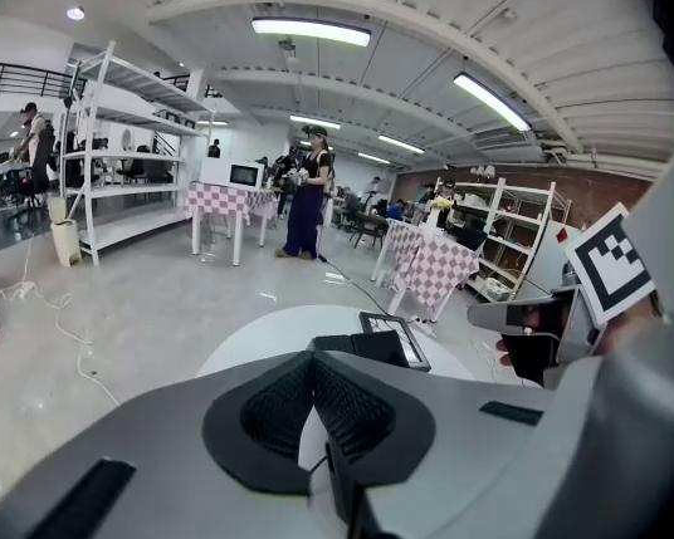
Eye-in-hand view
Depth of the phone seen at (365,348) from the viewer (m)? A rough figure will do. About 0.23 m.
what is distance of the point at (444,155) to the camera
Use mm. About 4545 mm.
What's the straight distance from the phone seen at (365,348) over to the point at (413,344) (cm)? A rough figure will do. About 21 cm.
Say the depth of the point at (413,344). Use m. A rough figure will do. About 0.38 m.
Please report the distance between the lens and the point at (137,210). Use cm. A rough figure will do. About 175 cm.
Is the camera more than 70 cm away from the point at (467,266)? Yep.
